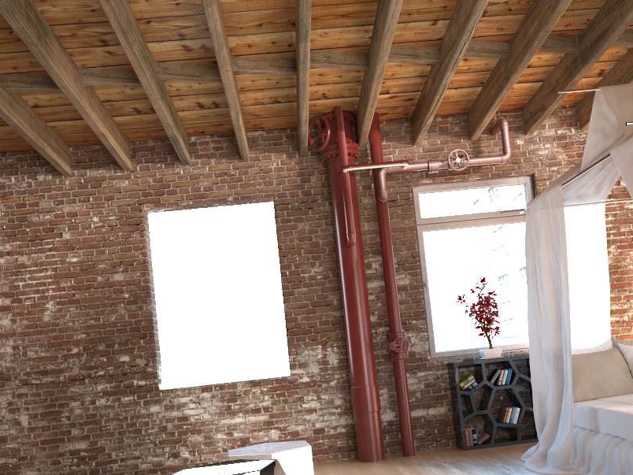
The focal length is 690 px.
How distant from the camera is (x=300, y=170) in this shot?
7162 millimetres

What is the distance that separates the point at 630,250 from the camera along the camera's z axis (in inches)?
280

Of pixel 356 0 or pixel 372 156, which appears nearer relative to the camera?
pixel 356 0

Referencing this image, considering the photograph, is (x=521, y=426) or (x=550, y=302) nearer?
(x=550, y=302)

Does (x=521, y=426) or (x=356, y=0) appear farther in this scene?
(x=521, y=426)

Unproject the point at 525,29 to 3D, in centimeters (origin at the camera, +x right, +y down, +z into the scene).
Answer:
(160, -158, 548)

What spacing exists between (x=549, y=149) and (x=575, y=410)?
3.11 metres

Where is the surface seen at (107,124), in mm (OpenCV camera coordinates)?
(-1835, -981, 6314)

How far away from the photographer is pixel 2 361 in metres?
6.75

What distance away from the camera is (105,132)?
6189mm

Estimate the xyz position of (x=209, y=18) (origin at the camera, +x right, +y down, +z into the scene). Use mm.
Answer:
(-678, -1364, 4577)

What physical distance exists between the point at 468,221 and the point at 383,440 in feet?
7.89

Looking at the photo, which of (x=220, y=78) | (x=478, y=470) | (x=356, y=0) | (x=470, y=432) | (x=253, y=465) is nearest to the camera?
(x=253, y=465)

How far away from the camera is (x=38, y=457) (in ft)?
21.7

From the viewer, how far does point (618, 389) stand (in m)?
5.23

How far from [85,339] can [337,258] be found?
260 centimetres

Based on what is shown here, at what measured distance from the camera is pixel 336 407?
676 centimetres

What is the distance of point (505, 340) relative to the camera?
23.0 ft

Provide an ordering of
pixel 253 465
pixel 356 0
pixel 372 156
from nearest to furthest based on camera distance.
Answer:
pixel 253 465, pixel 356 0, pixel 372 156

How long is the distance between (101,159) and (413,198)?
317cm

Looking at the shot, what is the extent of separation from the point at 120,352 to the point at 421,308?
3011 millimetres

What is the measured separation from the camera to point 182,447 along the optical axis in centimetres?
666

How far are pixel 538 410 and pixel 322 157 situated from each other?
3.14m
